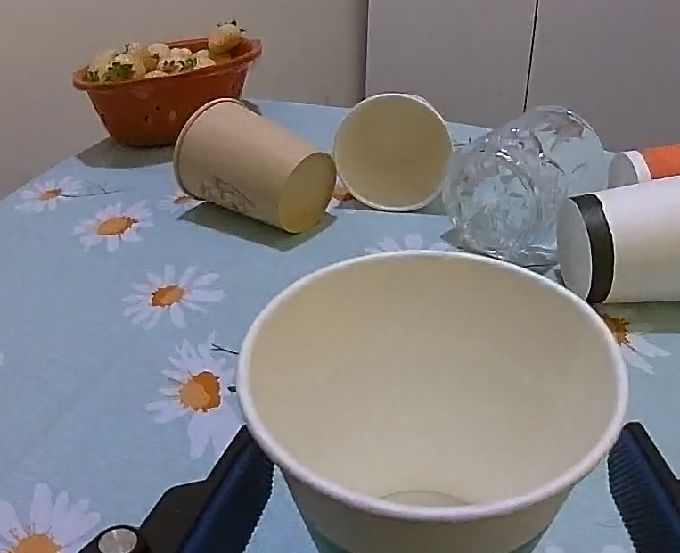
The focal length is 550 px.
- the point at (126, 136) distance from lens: 18.2 inches
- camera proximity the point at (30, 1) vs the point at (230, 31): The point at (230, 31)
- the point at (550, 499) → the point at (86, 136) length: 34.8 inches
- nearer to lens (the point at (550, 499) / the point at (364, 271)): The point at (550, 499)
